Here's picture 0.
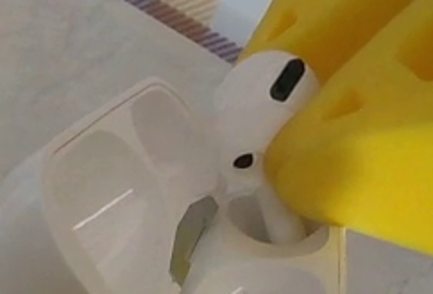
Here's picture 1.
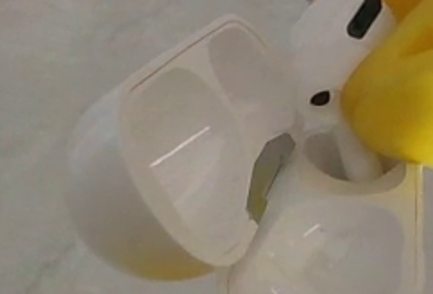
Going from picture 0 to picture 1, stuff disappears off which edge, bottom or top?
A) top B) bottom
A
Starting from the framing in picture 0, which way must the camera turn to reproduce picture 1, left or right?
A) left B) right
A
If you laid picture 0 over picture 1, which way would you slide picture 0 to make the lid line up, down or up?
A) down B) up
B
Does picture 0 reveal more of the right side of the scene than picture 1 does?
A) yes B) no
A
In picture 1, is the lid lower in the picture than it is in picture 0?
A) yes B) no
B
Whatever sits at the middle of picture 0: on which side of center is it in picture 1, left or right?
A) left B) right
B
